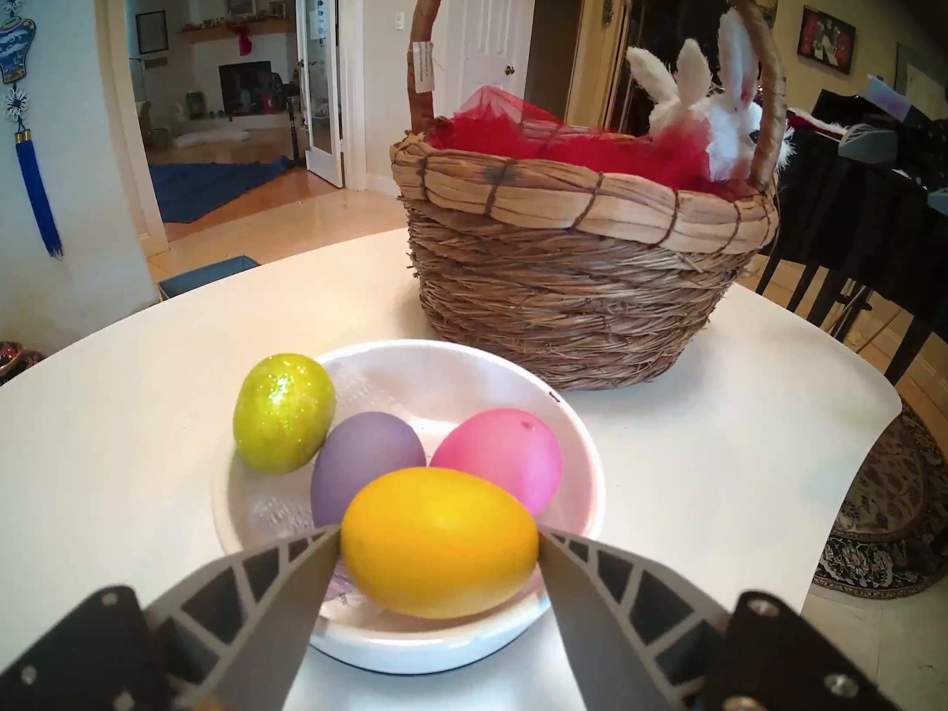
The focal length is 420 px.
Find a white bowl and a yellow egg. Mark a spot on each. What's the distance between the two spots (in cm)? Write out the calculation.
White bowl: pixel (433, 384), depth ~ 20.8 cm
Yellow egg: pixel (437, 544), depth ~ 10.2 cm
Gap in the image plane ~ 4.6 cm
Depth gap = 20.8 - 10.2 = 10.6 cm
Distance = sqrt(gap in the image plane**2 + depth gap**2) = sqrt(4.6**2 + 10.6**2) = 11.6 cm
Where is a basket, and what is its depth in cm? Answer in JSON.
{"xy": [569, 270], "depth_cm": 20.3}
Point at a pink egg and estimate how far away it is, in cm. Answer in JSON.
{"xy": [507, 445], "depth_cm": 14.0}
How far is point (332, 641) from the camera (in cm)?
10.6
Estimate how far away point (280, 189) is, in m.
3.226
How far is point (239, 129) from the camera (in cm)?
425.4
